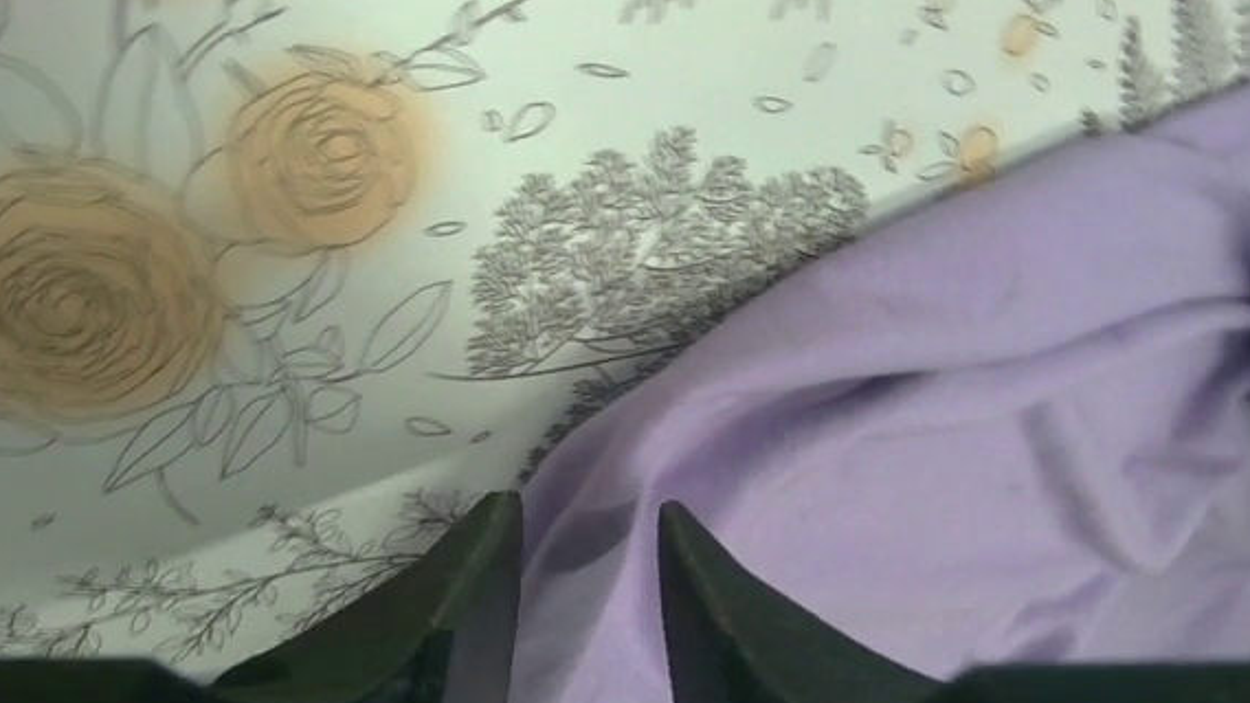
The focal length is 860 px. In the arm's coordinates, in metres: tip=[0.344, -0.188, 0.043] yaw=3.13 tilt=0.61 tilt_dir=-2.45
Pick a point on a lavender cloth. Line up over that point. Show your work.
Lavender cloth: at (1070, 315)
Where the gripper would land: (521, 445)
Offset right in the image ≈ 0.132 m
Offset up in the image ≈ 0.011 m
Image right, in the arm's axes = (cos(yaw), sin(yaw)) = (cos(3.13), sin(3.13)) = (-1.000, 0.012)
Image up, in the arm's axes = (-sin(yaw), cos(yaw)) = (-0.012, -1.000)
Move = offset right × image right + offset up × image up = 0.132 × (-1.000, 0.012) + 0.011 × (-0.012, -1.000) = (-0.132, -0.009) m
New position = tip + move = (0.344, -0.188) + (-0.132, -0.009) = (0.212, -0.197) m
Distance to move = √((-0.132)² + (-0.009)²) = 0.132 m
Lined up to begin with (within 0.02 m)? 0.132 ≥ 0.02, so no
